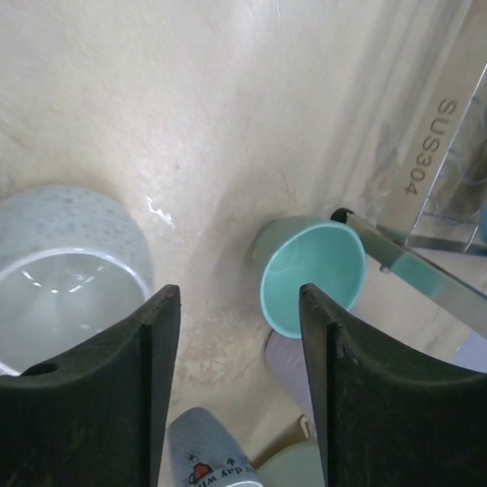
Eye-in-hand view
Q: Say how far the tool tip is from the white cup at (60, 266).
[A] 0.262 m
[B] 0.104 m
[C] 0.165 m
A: C
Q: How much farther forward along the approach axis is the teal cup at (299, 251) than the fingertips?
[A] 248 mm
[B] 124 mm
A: B
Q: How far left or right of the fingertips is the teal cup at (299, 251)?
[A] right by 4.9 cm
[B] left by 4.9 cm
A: A
